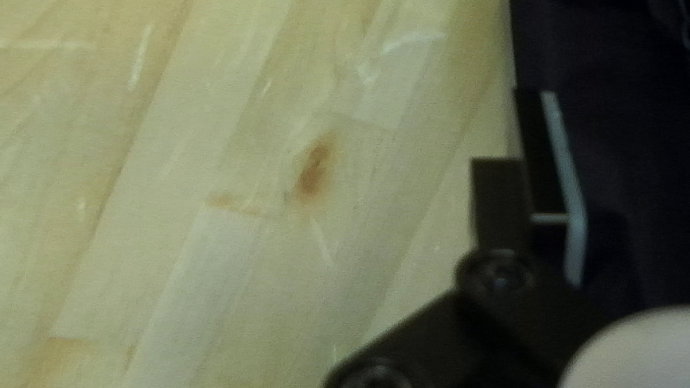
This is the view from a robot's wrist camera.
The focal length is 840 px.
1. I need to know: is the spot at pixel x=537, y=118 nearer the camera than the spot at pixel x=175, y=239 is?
yes
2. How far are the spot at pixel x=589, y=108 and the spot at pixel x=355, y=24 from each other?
8.2 cm
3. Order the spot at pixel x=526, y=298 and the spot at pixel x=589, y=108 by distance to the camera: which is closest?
the spot at pixel x=526, y=298
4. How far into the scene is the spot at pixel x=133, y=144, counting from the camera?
26.1 cm
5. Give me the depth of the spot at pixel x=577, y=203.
12.5 cm
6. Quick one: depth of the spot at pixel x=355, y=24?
27.2 cm
